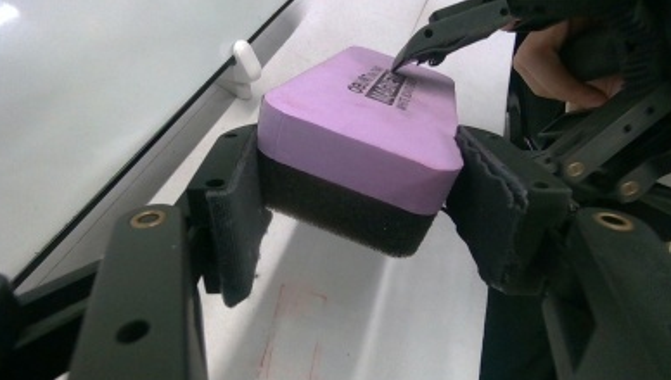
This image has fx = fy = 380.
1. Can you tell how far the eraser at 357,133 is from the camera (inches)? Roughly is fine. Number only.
4
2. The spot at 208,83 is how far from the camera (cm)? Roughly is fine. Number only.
19
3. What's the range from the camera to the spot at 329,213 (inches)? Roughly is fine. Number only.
4
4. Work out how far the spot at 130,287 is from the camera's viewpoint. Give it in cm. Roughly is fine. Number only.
6
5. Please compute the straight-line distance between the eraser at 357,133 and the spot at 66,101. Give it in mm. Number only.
108
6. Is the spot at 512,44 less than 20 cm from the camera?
no
